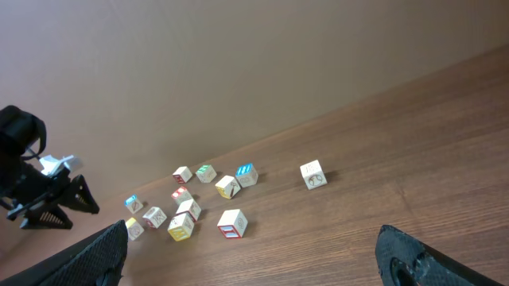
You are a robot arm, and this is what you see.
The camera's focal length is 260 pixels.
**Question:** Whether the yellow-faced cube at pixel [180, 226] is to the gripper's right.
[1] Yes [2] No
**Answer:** 2

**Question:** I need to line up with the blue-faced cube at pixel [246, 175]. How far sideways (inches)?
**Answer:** left: 0.5 in

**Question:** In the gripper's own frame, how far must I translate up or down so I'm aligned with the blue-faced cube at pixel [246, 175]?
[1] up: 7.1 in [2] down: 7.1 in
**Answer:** 2

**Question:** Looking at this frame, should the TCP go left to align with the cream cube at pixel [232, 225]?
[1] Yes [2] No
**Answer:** 1

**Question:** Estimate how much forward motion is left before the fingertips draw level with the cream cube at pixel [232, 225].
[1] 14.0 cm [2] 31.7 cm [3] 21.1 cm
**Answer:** 3

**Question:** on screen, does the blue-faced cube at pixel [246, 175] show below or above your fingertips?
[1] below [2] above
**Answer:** 2

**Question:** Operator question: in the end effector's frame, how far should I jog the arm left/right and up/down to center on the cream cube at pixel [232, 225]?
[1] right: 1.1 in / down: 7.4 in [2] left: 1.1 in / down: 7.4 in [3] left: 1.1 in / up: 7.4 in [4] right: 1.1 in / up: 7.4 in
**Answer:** 2

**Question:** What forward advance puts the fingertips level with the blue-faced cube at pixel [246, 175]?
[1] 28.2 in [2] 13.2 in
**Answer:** 2

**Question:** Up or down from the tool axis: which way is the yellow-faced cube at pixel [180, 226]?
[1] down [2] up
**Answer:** 1

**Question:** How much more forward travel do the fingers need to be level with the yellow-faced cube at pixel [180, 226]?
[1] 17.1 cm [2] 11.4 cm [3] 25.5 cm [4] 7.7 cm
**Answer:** 3

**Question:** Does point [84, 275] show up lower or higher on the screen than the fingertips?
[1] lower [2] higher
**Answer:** 1

